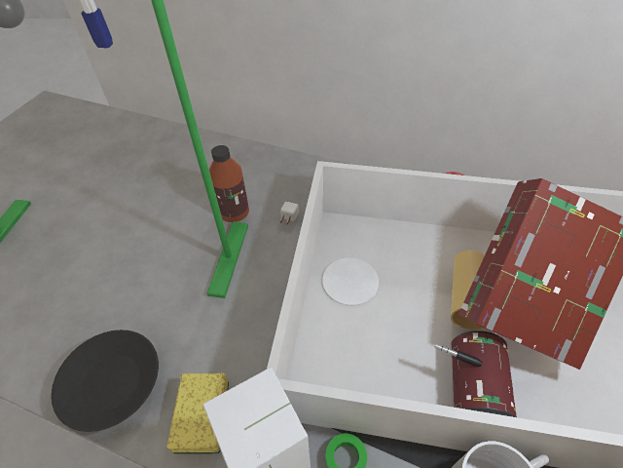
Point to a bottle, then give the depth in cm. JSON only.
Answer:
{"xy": [229, 185], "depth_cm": 74.1}

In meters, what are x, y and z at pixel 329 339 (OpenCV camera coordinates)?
(0.028, 0.163, 0.651)

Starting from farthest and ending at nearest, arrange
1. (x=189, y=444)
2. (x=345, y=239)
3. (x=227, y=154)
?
(x=345, y=239) > (x=227, y=154) > (x=189, y=444)

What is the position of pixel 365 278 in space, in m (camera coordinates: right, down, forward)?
(0.092, 0.075, 0.717)

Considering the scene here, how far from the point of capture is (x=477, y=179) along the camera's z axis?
0.703m

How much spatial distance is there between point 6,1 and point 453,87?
776 millimetres

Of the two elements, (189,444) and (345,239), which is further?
(345,239)

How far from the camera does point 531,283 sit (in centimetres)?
54.7

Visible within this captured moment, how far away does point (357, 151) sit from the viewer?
1.124 m

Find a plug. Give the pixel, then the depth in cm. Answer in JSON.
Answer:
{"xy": [289, 212], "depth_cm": 79.4}

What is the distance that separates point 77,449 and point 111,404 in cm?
78.1

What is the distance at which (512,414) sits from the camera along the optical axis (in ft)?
1.685

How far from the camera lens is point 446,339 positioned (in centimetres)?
64.7

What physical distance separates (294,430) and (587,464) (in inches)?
15.12

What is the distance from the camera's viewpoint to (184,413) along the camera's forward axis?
557 mm

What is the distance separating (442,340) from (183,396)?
38.5 centimetres

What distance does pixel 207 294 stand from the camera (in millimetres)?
702

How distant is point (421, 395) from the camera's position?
0.594m

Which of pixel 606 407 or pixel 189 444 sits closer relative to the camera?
pixel 189 444
